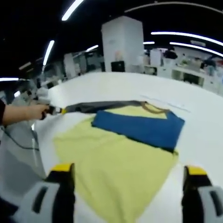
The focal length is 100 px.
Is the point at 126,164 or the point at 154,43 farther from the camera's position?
the point at 154,43

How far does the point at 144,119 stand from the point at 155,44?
250.31 inches

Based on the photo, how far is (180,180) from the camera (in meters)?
0.134

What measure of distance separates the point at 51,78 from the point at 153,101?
5.770 m

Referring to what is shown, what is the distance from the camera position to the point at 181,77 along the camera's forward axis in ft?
7.662

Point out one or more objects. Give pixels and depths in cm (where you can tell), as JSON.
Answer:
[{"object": "yellow garment", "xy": [113, 162], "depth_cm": 21.9}, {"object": "white table", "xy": [211, 135]}]

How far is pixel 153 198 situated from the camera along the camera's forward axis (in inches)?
4.80

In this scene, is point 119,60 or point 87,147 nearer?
point 87,147

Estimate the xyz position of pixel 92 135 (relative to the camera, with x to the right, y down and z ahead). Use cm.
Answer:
(-6.7, 8.0, 32.0)

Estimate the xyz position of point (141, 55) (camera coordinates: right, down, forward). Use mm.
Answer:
(963, -2030, 2918)

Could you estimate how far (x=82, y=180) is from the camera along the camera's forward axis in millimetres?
186

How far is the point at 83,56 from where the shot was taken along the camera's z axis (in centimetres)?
512.0

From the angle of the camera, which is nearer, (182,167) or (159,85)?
(182,167)

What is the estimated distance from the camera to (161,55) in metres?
1.927

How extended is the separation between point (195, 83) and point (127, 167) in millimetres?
3431

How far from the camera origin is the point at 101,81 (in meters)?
1.027

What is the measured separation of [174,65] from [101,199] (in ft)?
9.005

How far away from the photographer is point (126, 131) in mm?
304
